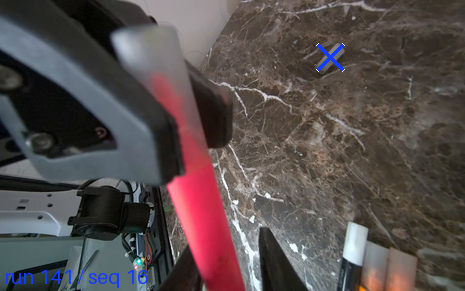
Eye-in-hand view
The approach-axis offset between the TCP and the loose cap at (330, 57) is 0.187 m.
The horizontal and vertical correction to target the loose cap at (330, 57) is 0.133 m to the right and 0.088 m up.
